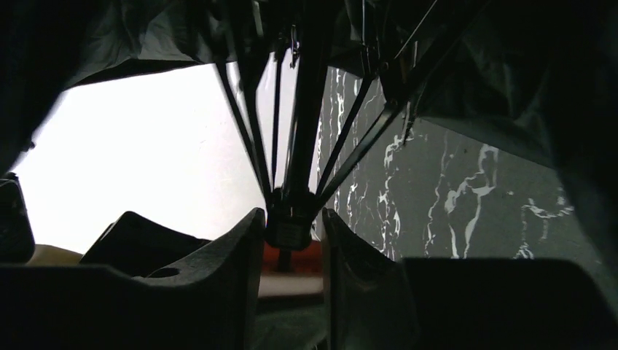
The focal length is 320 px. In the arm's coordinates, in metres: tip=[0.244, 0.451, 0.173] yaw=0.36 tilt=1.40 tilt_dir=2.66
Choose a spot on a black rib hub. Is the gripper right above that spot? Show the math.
Black rib hub: at (290, 215)
Spot straight below the gripper: (540, 202)
Error right in the picture ≈ 0.014 m, ignoring height (the point only appears left of the landing spot because of the viewpoint)
Error up in the picture ≈ 0.002 m
Picture right, in the arm's axes = (cos(yaw), sin(yaw)) = (cos(0.36), sin(0.36)) = (0.936, 0.352)
Picture up, in the arm's axes = (-sin(yaw), cos(yaw)) = (-0.352, 0.936)
Move = error right · picture right + error up · picture up = 0.014 · (0.936, 0.352) + 0.002 · (-0.352, 0.936) = (0.012, 0.007) m
Target = tip + move = (0.244, 0.451) + (0.012, 0.007) = (0.256, 0.458) m
Length of the move = √(0.012² + 0.007²) = 0.014 m
Lined up (within 0.02 m)? 0.014 < 0.02, so yes
